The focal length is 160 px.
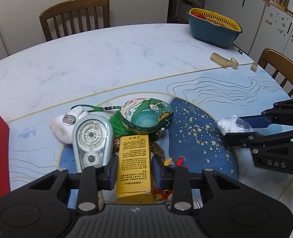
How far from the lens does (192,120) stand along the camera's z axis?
24.5 cm

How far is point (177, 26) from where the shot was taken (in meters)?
0.497

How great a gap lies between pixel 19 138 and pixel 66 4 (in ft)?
3.095

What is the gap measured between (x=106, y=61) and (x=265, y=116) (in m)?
0.316

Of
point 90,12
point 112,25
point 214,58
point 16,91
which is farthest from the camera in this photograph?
point 112,25

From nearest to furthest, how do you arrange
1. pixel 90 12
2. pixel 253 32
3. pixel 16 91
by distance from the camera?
pixel 16 91, pixel 90 12, pixel 253 32

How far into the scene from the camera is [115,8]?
95.0cm

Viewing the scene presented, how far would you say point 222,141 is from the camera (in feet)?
0.736

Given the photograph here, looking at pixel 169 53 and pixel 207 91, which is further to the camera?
pixel 169 53

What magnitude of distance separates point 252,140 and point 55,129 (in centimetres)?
24.3

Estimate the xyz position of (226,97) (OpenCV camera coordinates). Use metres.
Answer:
(0.155, -0.041, 0.287)

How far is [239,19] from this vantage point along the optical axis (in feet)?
5.101

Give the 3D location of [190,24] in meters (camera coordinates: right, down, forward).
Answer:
(0.136, -0.280, 0.416)

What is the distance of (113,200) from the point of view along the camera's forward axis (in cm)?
16.3

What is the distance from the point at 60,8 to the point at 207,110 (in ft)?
3.310

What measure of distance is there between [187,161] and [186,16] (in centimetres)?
298.5

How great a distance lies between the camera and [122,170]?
14.0 centimetres

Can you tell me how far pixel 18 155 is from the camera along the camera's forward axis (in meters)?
0.181

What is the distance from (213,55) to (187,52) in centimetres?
6.5

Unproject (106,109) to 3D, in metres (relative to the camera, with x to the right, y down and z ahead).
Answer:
(-0.060, -0.014, 0.239)

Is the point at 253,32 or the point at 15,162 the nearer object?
the point at 15,162

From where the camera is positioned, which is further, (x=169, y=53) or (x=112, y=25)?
(x=112, y=25)

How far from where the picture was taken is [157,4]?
1.042 m
